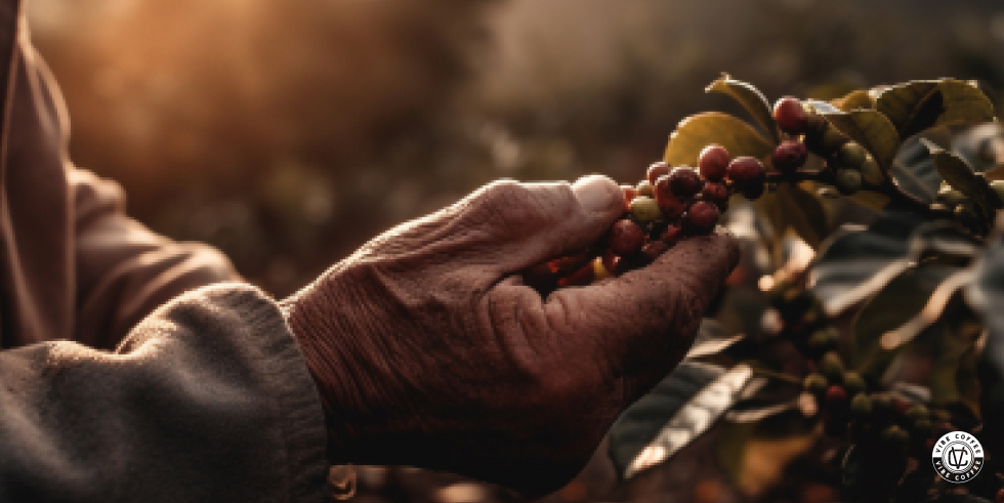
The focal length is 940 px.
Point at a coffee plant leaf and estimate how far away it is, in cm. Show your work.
Pixel: (673, 415)
Opposite edges: (613, 460), (745, 365)
Size in pixels = √((745 - 613)² + (460 - 365)²) = 163 px
Physical size ≈ 7.5 cm
Distance from the camera = focal length · physical size / size in pixels = 940 · 7.5 / 163 = 43.3 cm
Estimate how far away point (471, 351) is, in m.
0.38
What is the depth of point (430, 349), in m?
0.39
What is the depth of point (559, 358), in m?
0.37
